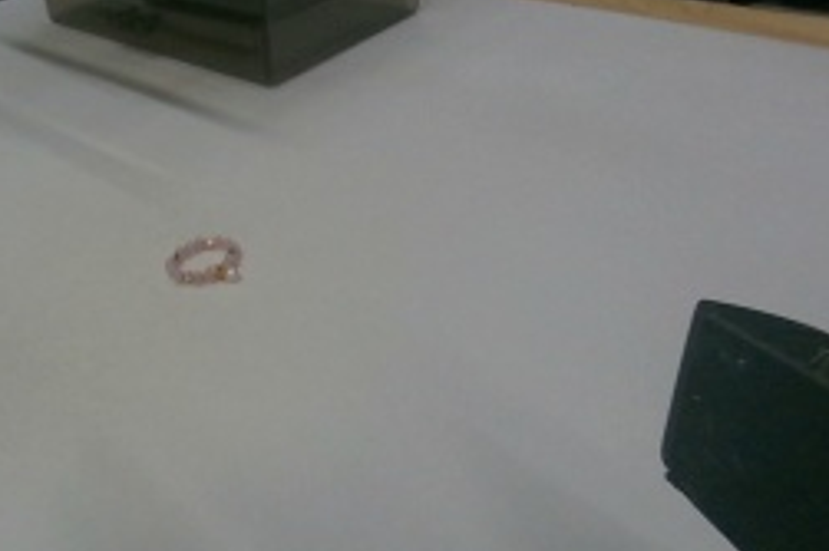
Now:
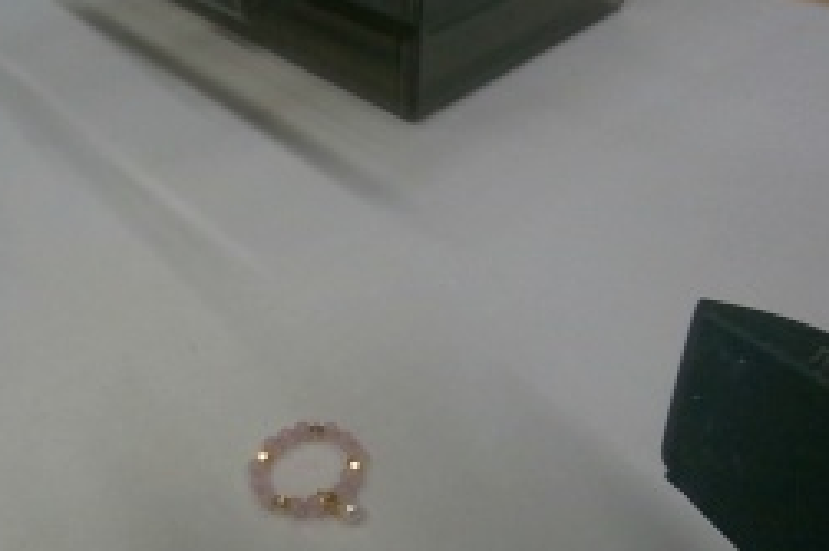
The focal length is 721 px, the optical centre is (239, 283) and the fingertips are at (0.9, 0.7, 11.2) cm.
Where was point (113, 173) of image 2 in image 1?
[56, 135]
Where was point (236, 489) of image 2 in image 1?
[161, 278]
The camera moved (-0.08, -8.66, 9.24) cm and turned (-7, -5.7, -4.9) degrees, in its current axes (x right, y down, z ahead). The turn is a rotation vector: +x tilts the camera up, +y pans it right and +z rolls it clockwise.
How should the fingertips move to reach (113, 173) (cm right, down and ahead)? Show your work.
In image 1: (56, 135)
Lens distortion: small
Without the rotation = (56, 135) rotated by (7, 5.7, 4.9) degrees = (143, 32)
Parallax in y = 32 - 173 = -141 px
Pixels from centre = 32 - 283 = -251 px
Depth = (focal length * move down - pixels from centre * move ahead) / parallax = (721 * (-8.66) - (-251) * 9.24) / (-141) = (-6243.86 - (-2319.24)) / (-141) = -3924.62 / (-141) = 27.8 cm
Right of the camera = (x - centre x) * depth / focal length = (113 - 239) * 27.8 / 721 = -4.9 cm
Down from the camera = (y - centre y) * depth / focal length = (173 - 283) * 27.8 / 721 = -4.2 cm
Offset = (right, down, depth) - fingertips = (-4.9, -4.2, 27.8) - (0.9, 0.7, 11.2) = (-5.8, -4.9, 16.6) cm
Between the fingers? no
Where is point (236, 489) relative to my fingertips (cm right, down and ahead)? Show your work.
In image 1: (161, 278)
Lens distortion: small
Without the rotation = (161, 278) rotated by (7, 5.7, 4.9) degrees = (237, 186)
Parallax in y = 186 - 489 = -303 px
Pixels from centre = 186 - 283 = -97 px
Depth = (focal length * move down - pixels from centre * move ahead) / parallax = (721 * (-8.66) - (-97) * 9.24) / (-303) = (-6243.86 - (-896.28)) / (-303) = -5347.58 / (-303) = 17.6 cm
Right of the camera = (x - centre x) * depth / focal length = (236 - 239) * 17.6 / 721 = -0.1 cm
Down from the camera = (y - centre y) * depth / focal length = (489 - 283) * 17.6 / 721 = 5.0 cm
Offset = (right, down, depth) - fingertips = (-0.1, 5.0, 17.6) - (0.9, 0.7, 11.2) = (-1.0, 4.3, 6.4) cm
Between the fingers? no
